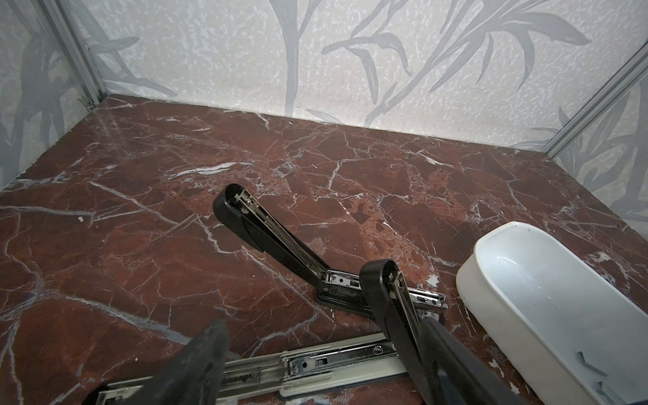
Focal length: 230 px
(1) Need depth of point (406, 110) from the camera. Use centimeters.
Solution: 58.4
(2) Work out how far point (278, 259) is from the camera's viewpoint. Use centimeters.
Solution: 22.7
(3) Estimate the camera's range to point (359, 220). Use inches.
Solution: 14.1
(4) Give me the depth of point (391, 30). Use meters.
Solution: 0.463
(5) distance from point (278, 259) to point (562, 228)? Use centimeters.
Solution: 56.6
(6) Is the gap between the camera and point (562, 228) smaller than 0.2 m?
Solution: Nope.
